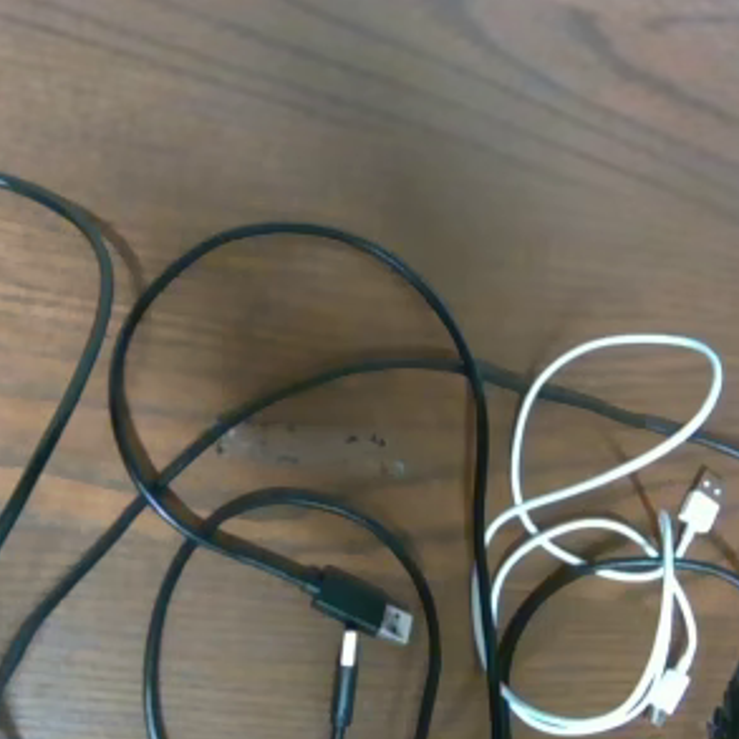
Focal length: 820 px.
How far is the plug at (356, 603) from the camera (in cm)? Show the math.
Actual span: about 4.1 cm
Edges: (320, 585), (410, 630)
Apparent span = sqrt((410 - 320)^2 + (630 - 585)^2) = 101 px
Distance = focal length * actual span / apparent span = 820 * 4.1 / 101 = 33.3 cm
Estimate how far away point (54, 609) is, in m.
0.290
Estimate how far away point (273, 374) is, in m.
0.328
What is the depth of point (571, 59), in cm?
39.7
